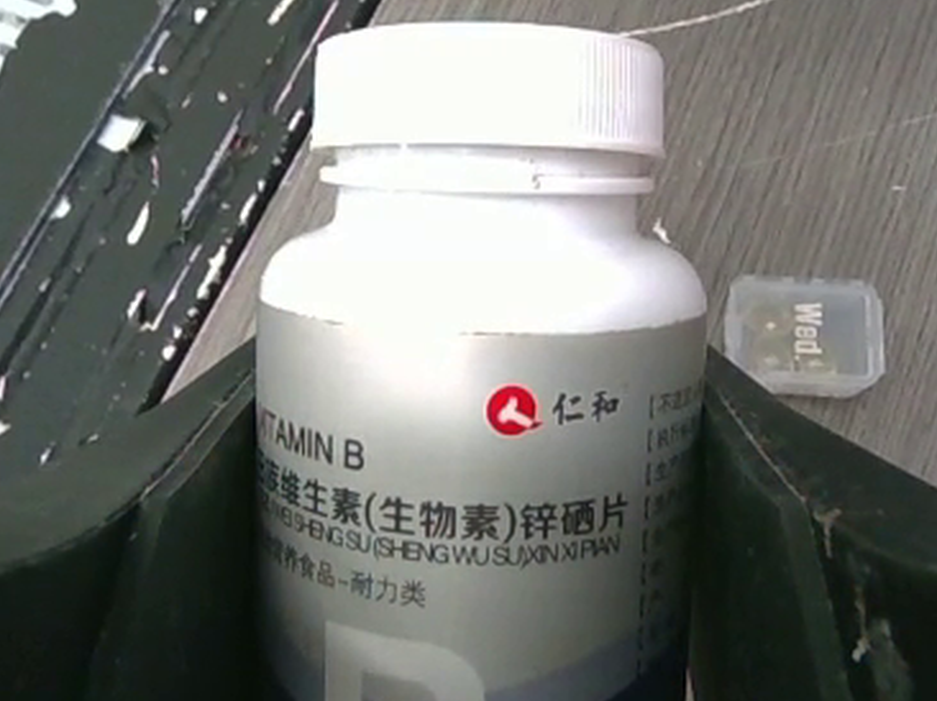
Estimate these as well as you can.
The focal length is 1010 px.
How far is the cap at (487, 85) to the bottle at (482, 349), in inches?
1.0 inches
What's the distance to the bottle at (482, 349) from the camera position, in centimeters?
9.1 centimeters
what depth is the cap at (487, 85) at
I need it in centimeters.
9.5 centimeters
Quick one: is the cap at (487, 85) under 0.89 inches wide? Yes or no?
Yes
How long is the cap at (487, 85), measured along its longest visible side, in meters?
0.036 meters
